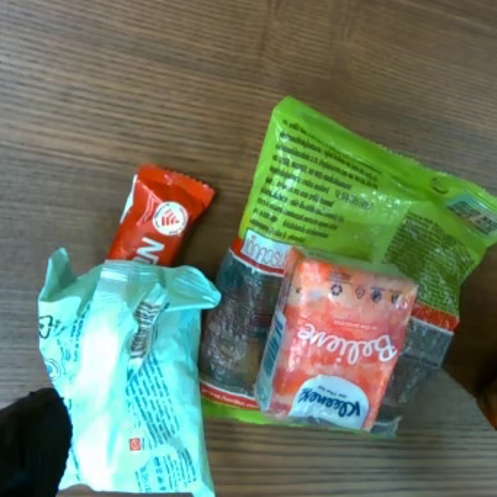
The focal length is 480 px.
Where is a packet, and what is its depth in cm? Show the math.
Position in the image: (118, 312)
Edge pixels: (48, 375), (195, 380)
Apparent size = sqrt((195 - 48)^2 + (380 - 375)^2) = 147 px
True size ≈ 5.9 cm
Depth = focal length * true size / apparent size = 480 * 5.9 / 147 = 19.3 cm
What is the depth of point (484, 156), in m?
0.260
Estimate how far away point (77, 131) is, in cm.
20.0
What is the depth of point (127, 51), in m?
0.197
